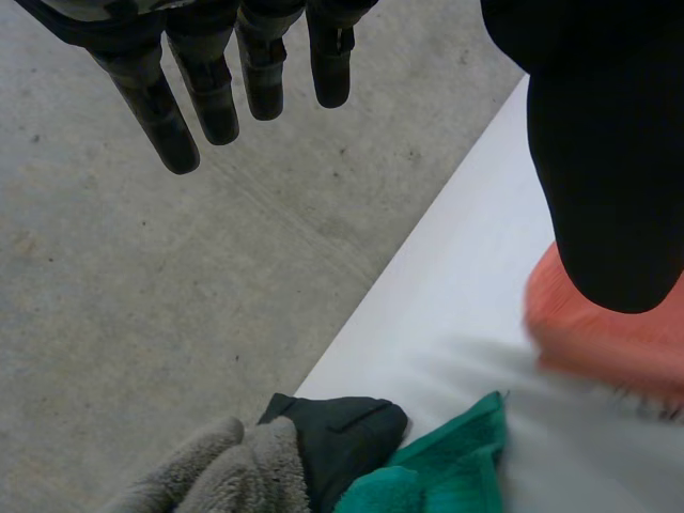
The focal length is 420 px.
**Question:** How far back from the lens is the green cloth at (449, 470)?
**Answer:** 225 millimetres

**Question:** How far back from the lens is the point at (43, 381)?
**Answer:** 537 millimetres

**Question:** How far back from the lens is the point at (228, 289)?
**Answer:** 605 millimetres

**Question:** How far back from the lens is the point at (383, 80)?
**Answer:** 685 millimetres

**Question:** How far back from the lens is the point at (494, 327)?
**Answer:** 312 millimetres

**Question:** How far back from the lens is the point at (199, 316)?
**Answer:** 593 millimetres

